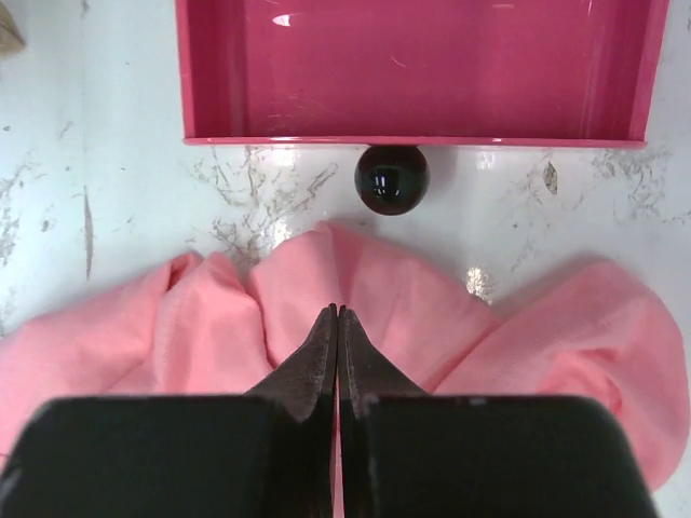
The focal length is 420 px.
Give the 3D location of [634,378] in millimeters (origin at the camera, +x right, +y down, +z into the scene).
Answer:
(108, 44, 156)

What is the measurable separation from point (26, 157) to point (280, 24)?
0.165 meters

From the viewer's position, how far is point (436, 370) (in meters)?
0.179

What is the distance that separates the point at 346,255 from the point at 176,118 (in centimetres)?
11.6

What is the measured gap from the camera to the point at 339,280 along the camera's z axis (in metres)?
0.176

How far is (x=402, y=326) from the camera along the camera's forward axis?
0.584ft

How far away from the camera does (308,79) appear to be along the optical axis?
0.647ft

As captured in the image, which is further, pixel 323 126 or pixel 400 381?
pixel 323 126

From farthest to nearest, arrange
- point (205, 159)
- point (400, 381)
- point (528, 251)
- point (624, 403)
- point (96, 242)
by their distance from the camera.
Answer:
point (96, 242), point (205, 159), point (528, 251), point (624, 403), point (400, 381)

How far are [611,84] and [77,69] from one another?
0.257 metres

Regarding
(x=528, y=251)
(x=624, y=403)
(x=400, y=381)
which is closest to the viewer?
(x=400, y=381)

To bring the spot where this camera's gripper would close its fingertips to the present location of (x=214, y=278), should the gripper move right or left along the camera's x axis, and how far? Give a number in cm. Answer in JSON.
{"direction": "left", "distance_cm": 5.7}

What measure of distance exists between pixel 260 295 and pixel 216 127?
0.253 feet

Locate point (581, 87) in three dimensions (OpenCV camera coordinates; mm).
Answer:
(98, -71, 172)

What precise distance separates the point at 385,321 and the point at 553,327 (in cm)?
6.6

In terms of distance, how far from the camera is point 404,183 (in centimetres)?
16.0

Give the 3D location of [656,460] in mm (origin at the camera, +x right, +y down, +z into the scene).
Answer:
(115, 74, 154)

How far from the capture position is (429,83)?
7.36 inches

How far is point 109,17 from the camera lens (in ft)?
0.709

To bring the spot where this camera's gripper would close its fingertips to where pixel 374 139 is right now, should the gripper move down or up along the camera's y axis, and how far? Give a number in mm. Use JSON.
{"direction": "up", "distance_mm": 65}

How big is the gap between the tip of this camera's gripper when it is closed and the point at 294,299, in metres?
0.033

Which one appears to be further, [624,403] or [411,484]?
[624,403]

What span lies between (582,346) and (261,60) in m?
0.185

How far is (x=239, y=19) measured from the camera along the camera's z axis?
192mm

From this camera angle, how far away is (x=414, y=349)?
0.180 meters

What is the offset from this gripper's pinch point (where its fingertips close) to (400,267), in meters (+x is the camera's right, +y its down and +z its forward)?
(0.026, -0.018, 0.029)

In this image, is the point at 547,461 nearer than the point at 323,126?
Yes
